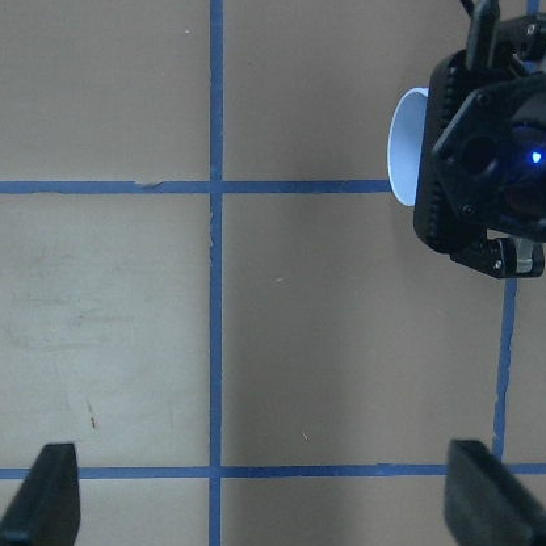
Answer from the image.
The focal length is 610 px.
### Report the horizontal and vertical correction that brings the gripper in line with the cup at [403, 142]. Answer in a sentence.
The planar move that aligns the end effector with the cup at [403, 142] is 0.114 metres to the right and 0.095 metres up.

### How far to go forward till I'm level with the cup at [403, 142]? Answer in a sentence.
The remaining forward travel before the fingers are even with the cup at [403, 142] is 0.305 metres.

